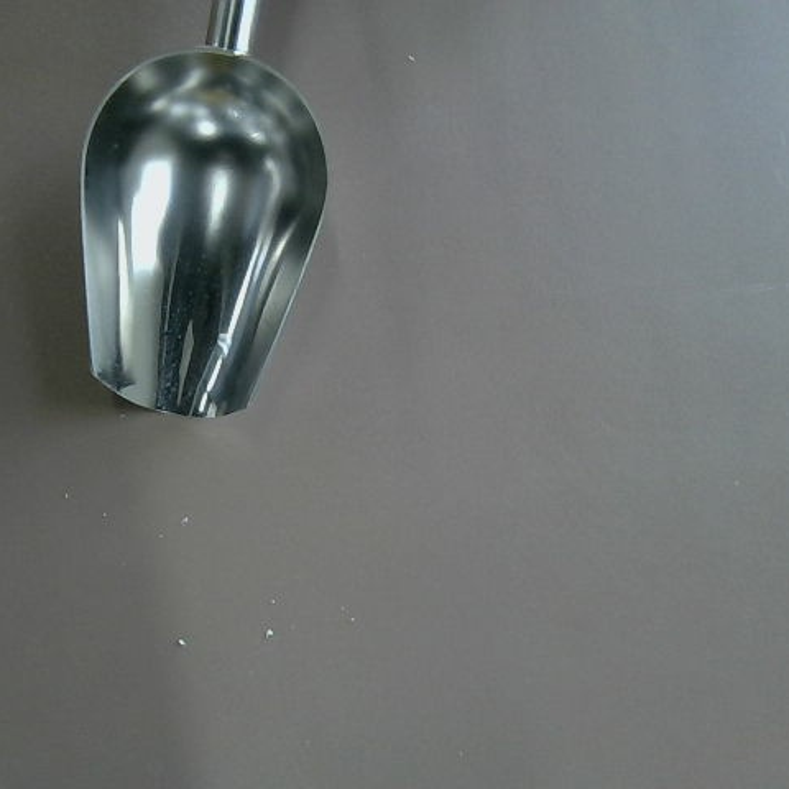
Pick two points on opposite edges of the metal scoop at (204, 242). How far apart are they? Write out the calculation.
Real span ~ 14.4 cm
Endpoints: (204, 46), (204, 416)
Span in the image = 416 - 46 = 370 px
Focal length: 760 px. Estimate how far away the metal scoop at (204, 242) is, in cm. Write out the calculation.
Distance = focal length * real span / span in the image = 760 * 14.4 / 370 = 29.6 cm
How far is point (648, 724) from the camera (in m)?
0.34
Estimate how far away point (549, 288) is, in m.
0.34
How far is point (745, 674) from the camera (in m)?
0.34
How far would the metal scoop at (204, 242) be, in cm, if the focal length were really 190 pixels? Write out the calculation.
Distance = focal length * real span / span in the image = 190 * 14.4 / 370 = 7.4 cm
